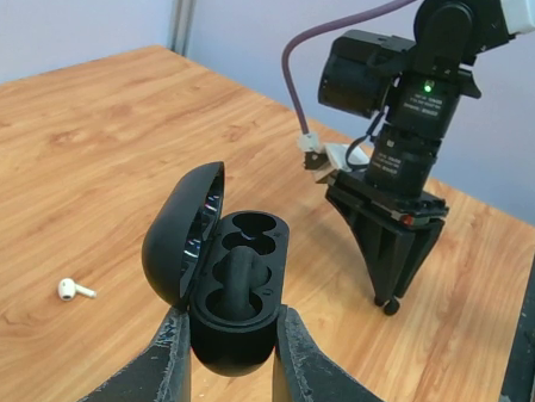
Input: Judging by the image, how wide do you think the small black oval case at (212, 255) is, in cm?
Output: My estimate is 4.0 centimeters.
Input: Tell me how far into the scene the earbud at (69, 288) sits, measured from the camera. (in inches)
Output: Estimated at 17.2 inches.
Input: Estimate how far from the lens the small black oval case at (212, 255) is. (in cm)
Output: 14.1 centimeters.
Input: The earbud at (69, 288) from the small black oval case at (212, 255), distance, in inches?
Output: Roughly 12.9 inches.
